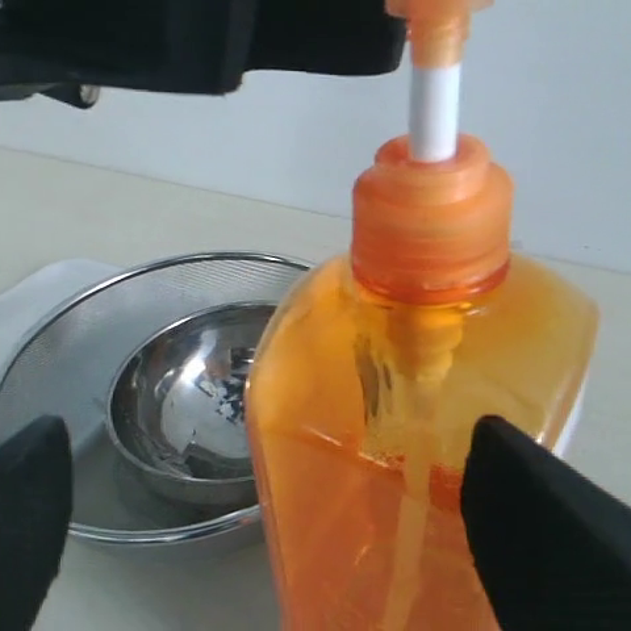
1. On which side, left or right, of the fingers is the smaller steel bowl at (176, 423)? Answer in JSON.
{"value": "left"}
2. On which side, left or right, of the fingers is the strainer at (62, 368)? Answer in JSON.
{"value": "left"}
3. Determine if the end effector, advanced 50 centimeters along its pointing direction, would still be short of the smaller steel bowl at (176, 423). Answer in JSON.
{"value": false}
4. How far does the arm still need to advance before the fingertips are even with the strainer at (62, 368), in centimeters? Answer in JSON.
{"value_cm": 26.4}
